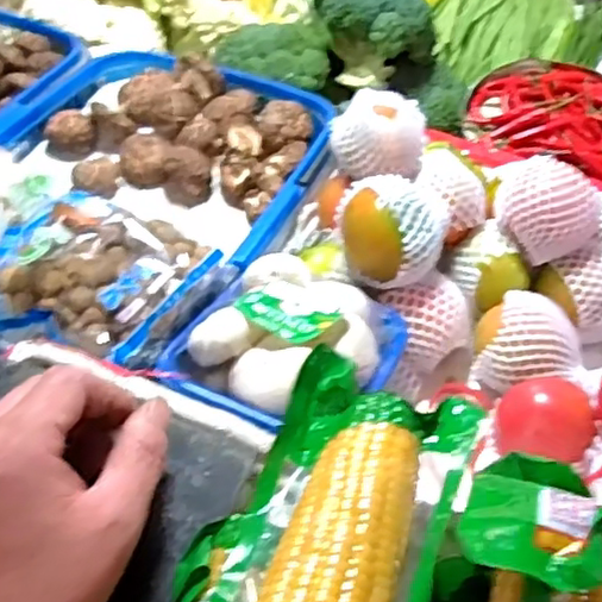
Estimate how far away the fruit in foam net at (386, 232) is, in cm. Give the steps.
Edges: (392, 175), (392, 289)
Physical span ≈ 8.3 cm
Span in the image = 289 − 175 = 114 px
Focal length ≈ 750 px
Depth = focal length × physical span / span in the image = 750 × 8.3 / 114 = 54.6 cm
